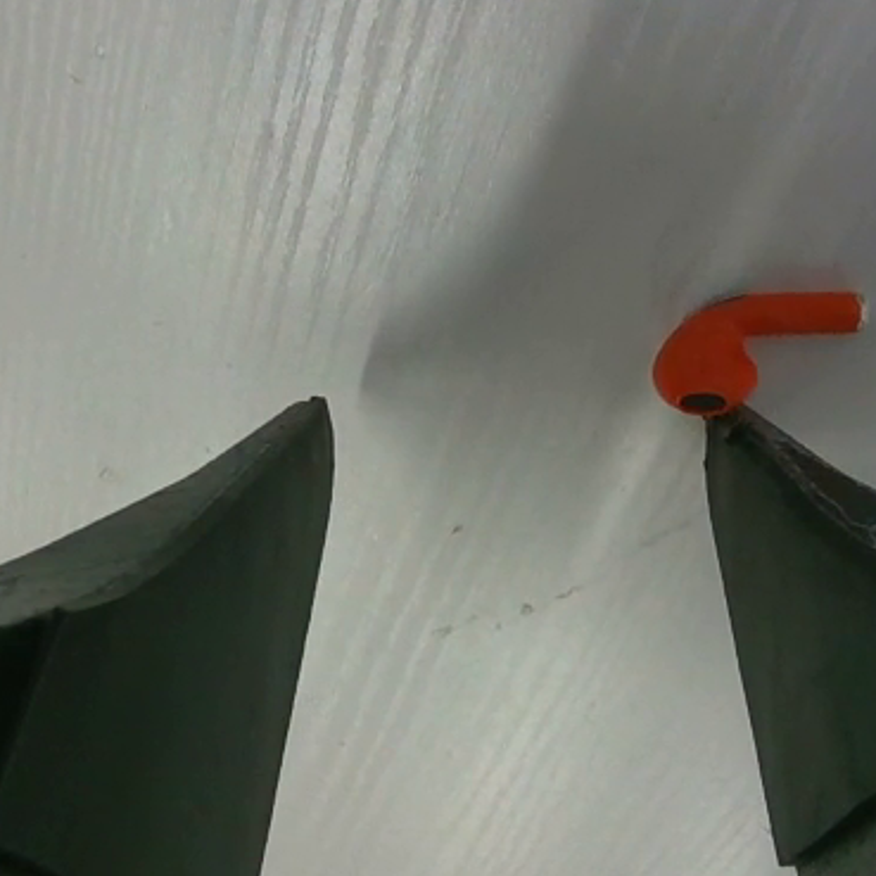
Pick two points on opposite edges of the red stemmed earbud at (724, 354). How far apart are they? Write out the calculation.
Physical size: about 2.9 cm
Edge pixels: (661, 396), (821, 293)
Apparent size = sqrt((821 - 661)^2 + (396 - 293)^2) = 190 px
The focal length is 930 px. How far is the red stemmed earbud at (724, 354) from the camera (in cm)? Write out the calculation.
Depth = focal length * physical size / apparent size = 930 * 2.9 / 190 = 14.2 cm
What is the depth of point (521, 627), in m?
0.18
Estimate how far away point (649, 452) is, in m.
0.16
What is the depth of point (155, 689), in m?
0.08
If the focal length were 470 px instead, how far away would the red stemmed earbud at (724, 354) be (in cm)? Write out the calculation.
Depth = focal length * physical size / apparent size = 470 * 2.9 / 190 = 7.2 cm
